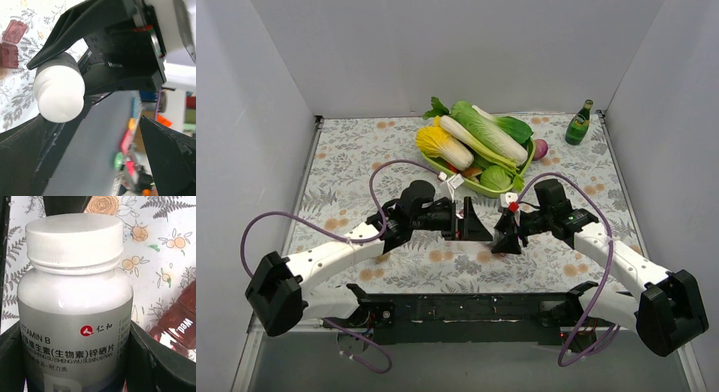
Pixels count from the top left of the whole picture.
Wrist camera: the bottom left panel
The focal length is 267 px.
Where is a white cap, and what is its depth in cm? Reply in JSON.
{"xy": [74, 241], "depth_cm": 9.2}
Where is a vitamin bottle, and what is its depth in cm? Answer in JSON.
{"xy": [74, 349], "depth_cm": 10.2}
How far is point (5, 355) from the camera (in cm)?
9.8
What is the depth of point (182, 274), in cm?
27.5
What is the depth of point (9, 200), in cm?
33.6
